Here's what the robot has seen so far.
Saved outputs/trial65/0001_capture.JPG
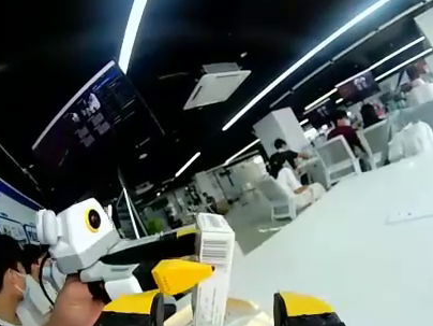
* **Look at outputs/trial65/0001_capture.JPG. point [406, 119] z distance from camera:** 968 millimetres
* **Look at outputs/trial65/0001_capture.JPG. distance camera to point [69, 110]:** 746 millimetres
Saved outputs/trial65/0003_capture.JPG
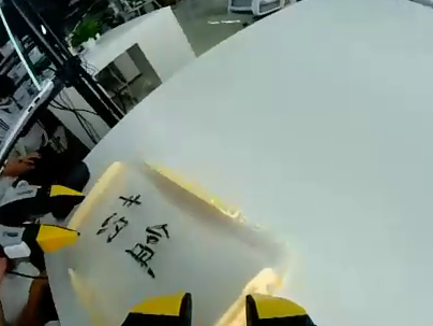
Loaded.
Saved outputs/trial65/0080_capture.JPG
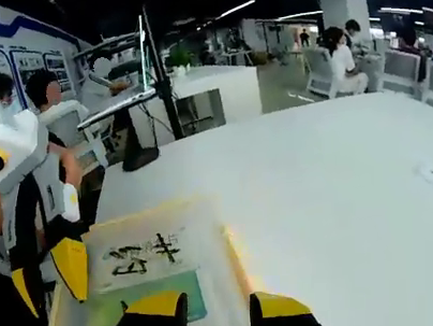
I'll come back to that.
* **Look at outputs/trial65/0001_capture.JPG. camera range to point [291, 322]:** 67 millimetres
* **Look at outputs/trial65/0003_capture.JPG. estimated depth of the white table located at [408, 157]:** 159 millimetres
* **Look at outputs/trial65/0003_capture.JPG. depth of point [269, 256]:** 161 millimetres
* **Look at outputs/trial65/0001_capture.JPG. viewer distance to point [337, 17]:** 2921 millimetres
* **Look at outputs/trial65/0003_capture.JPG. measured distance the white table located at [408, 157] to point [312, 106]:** 123 millimetres
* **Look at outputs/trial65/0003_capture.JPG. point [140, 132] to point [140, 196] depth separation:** 93 millimetres
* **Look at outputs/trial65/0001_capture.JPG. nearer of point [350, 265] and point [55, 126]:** point [350, 265]
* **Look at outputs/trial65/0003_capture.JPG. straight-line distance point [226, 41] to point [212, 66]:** 124 millimetres
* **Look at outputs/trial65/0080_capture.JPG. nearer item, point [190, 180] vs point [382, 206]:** point [382, 206]
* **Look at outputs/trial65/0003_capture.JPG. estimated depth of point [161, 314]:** 72 millimetres
